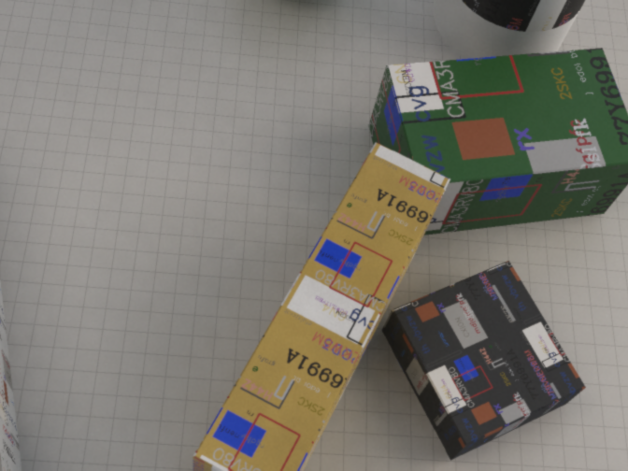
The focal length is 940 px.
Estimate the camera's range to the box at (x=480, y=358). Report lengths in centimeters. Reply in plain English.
I'd estimate 46.9 centimeters.
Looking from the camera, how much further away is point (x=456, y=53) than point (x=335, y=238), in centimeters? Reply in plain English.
Point (x=456, y=53) is farther by 17.2 centimeters.
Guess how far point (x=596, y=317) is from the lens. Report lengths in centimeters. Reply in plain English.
Depth: 52.2 centimeters.
